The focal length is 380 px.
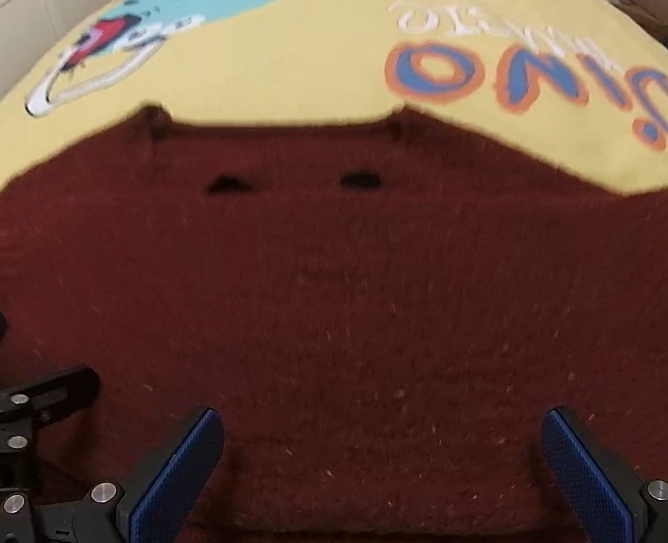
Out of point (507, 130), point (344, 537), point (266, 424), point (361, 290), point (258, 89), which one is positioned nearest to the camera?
point (344, 537)

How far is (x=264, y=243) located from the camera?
0.17m

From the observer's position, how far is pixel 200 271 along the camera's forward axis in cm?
16.6

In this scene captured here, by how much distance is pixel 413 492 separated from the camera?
111 millimetres

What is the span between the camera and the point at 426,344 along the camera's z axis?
13.6 cm

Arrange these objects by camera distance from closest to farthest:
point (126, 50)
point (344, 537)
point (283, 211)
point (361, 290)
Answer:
point (344, 537), point (361, 290), point (283, 211), point (126, 50)

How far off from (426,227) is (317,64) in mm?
201

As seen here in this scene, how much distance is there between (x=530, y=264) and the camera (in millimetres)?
144

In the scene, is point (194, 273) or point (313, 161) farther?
point (313, 161)

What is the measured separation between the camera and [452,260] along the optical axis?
15.2cm

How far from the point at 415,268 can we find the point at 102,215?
0.584 ft

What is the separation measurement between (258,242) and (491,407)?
4.70 inches

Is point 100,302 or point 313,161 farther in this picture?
point 313,161

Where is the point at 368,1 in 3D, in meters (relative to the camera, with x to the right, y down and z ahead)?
(0.029, -0.336, 0.385)

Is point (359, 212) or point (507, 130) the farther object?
point (507, 130)

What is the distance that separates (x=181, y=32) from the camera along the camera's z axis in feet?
1.29

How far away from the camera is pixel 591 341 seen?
12.3 centimetres

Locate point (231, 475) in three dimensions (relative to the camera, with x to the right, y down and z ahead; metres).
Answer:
(-0.040, 0.073, 0.122)

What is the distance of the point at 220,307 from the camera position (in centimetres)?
15.6

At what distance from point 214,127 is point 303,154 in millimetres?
73

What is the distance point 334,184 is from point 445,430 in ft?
0.42

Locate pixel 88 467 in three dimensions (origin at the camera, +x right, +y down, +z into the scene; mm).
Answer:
(-113, 82, 126)

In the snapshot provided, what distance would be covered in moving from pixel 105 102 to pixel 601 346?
439 mm
